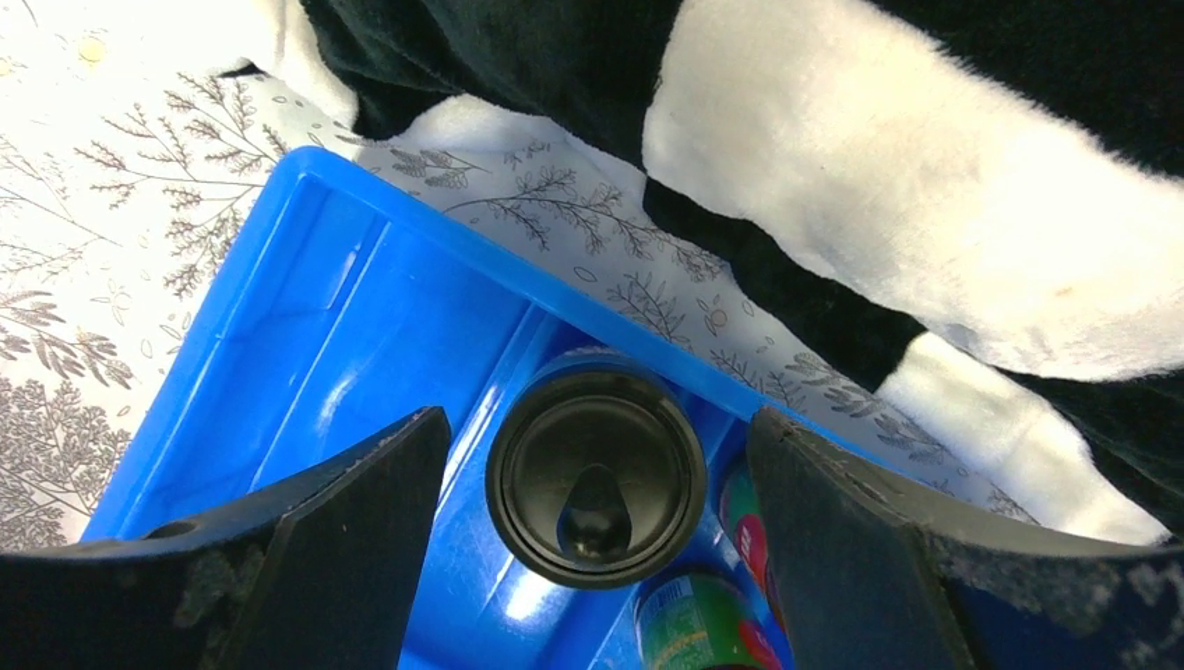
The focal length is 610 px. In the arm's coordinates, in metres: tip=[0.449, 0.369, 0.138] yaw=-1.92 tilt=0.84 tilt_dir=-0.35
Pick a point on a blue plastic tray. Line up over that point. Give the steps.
Blue plastic tray: pixel (376, 317)
Going straight down, the gripper lands at: (594, 408)
Offset right in the picture: about -0.099 m
Offset up in the picture: about 0.024 m
Picture right, in the arm's axes = (cos(yaw), sin(yaw)) = (cos(-1.92), sin(-1.92)) = (-0.342, -0.940)
Picture up, in the arm's axes = (-sin(yaw), cos(yaw)) = (0.940, -0.342)
Move = offset right * picture right + offset up * picture up = -0.099 * (-0.342, -0.940) + 0.024 * (0.940, -0.342) = (0.056, 0.085) m
Goal = tip + move = (0.449, 0.369) + (0.056, 0.085) = (0.505, 0.454) m
Distance to move = sqrt(0.056^2 + 0.085^2) = 0.102 m
Lined up already (within 0.02 m)? 0.102 >= 0.02, so no
